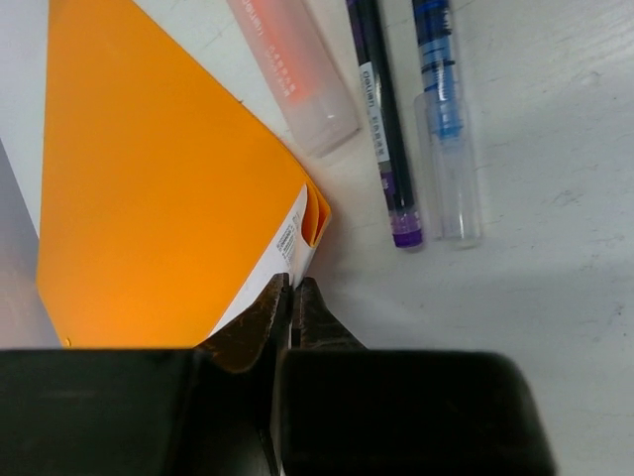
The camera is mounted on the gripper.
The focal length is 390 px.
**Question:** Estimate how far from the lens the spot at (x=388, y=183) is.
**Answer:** 4.9 in

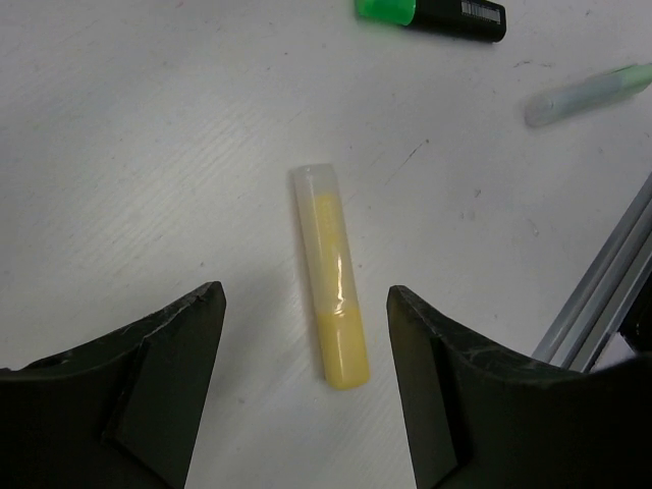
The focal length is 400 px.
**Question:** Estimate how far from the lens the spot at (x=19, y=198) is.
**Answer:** 6.9 in

